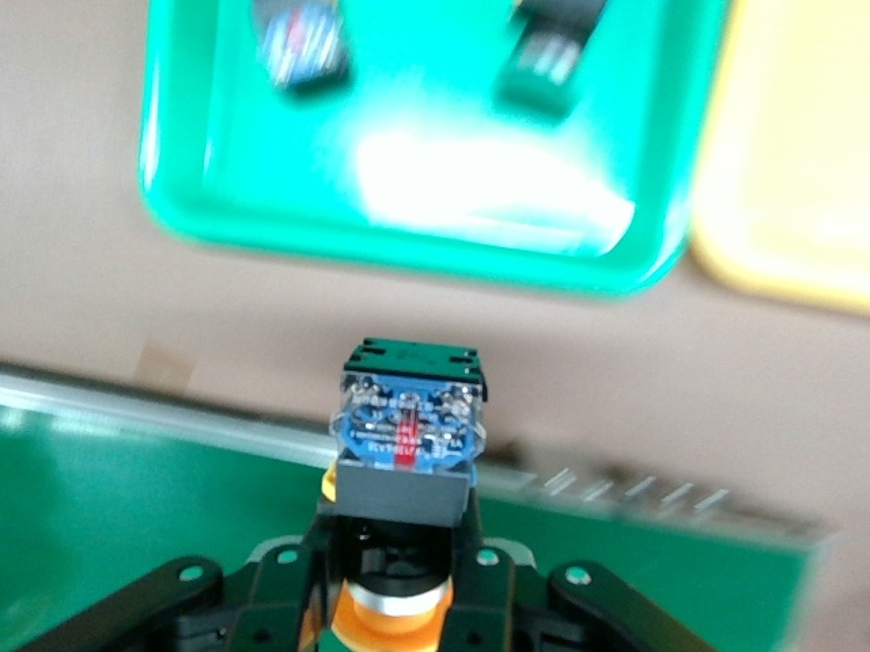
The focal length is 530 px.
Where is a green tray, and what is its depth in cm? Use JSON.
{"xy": [409, 169], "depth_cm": 26.0}
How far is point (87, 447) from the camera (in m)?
0.212
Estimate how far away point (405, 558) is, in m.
0.133
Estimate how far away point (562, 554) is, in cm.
20.3
